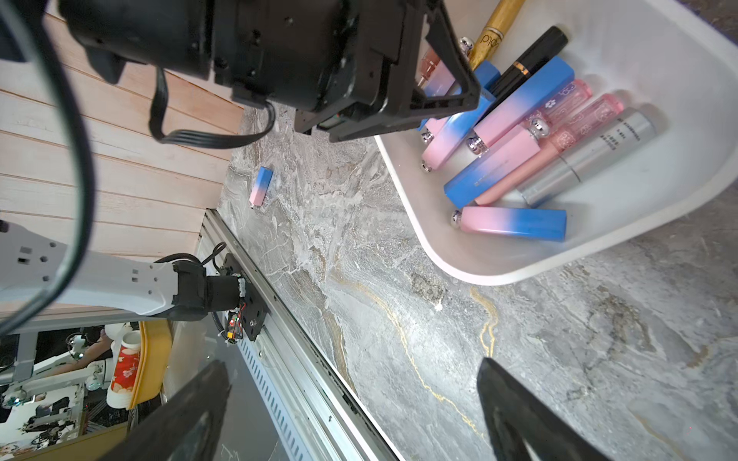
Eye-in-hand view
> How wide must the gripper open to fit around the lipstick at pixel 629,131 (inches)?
1 inch
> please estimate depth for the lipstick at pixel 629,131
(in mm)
164 millimetres
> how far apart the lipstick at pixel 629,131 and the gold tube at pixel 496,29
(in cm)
13 centimetres
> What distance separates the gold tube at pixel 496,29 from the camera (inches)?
9 inches
